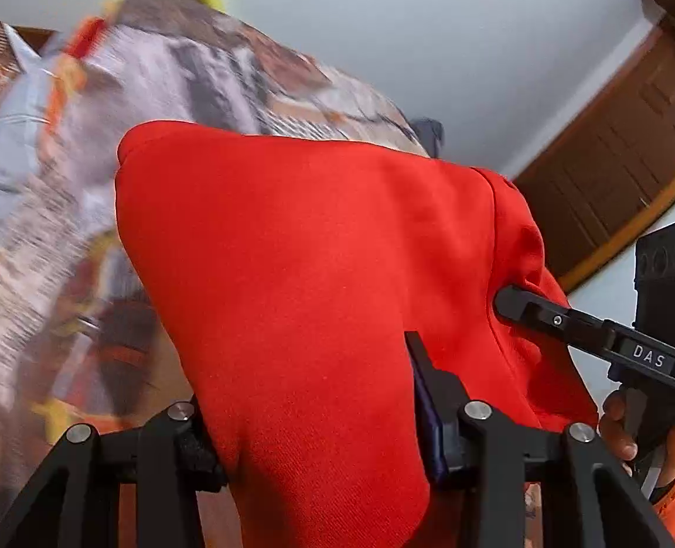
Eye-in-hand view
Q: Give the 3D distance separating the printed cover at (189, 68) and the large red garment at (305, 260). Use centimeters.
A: 40.5
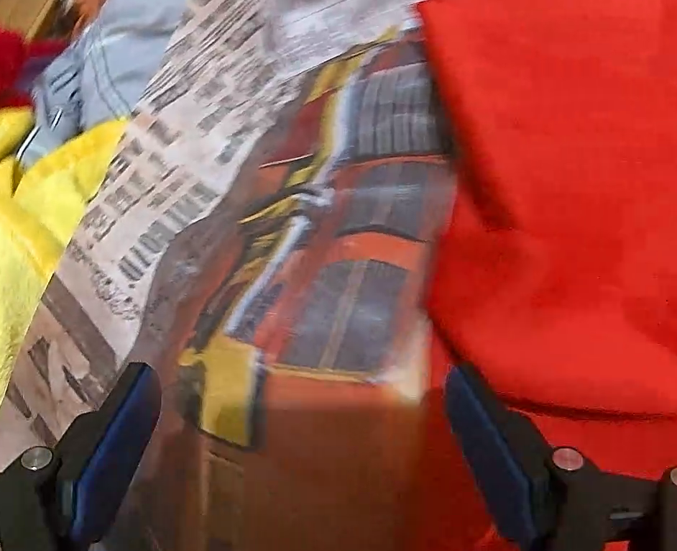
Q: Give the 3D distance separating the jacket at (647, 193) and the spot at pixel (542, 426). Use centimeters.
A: 10.0
